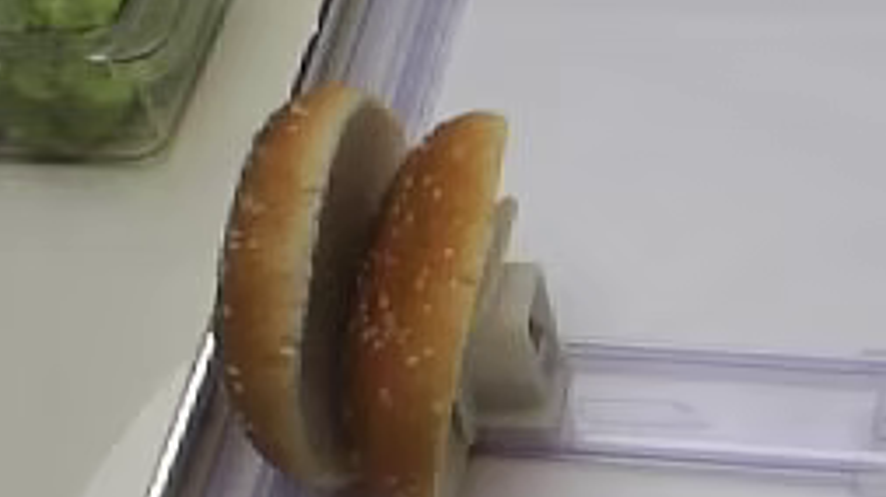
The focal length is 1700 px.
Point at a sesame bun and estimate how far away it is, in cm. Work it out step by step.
Position in the image: (327, 152)
Opposite edges: (271, 463), (331, 87)
Size in pixels = sqrt((331 - 271)^2 + (463 - 87)^2) = 381 px
Physical size: about 8.0 cm
Distance from the camera = focal length * physical size / size in pixels = 1700 * 8.0 / 381 = 35.7 cm
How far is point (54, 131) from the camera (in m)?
0.475
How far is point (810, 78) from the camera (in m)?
0.487
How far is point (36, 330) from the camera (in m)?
0.445
